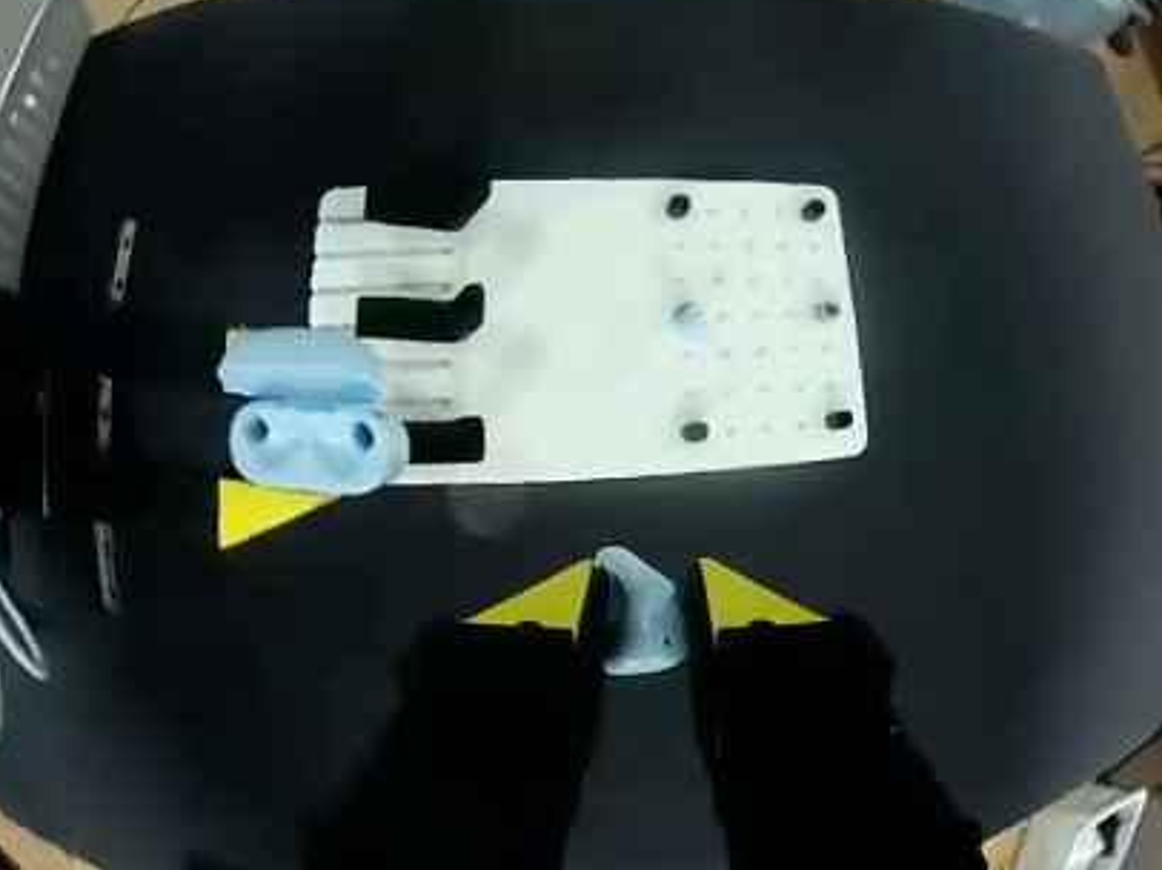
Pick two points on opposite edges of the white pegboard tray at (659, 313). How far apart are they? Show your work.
True size: about 15.6 cm
Edge pixels: (580, 181), (592, 478)
Size in the image = sqrt((592 - 580)^2 + (478 - 181)^2) = 297 px
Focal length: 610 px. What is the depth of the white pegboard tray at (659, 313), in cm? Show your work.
Distance from the camera = focal length * true size / size in the image = 610 * 15.6 / 297 = 32.0 cm
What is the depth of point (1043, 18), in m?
1.216
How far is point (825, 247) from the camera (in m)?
0.335
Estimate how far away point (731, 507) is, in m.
0.306
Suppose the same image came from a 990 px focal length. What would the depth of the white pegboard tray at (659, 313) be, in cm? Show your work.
Distance from the camera = focal length * true size / size in the image = 990 * 15.6 / 297 = 52.0 cm
